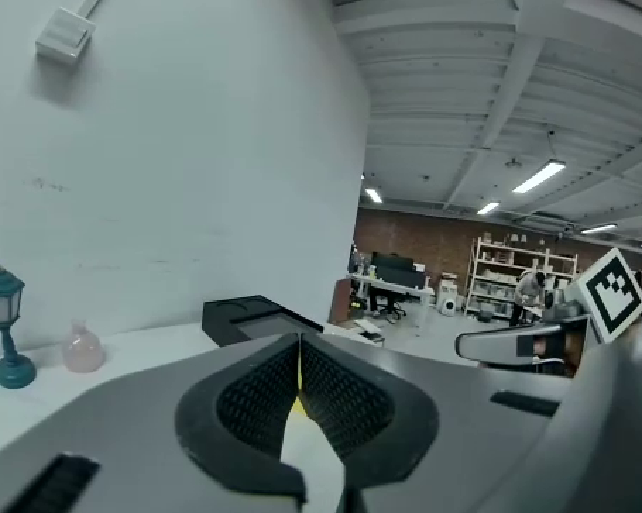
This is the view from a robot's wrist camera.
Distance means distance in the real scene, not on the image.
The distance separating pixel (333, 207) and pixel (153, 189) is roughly 3.7 feet.
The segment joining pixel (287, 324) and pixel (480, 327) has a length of 16.9 feet.
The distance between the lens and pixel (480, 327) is 13.3 feet.
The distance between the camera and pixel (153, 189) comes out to 1.2 feet.
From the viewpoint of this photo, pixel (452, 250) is 17.0 feet away.
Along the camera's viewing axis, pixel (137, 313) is 1.3 feet out.
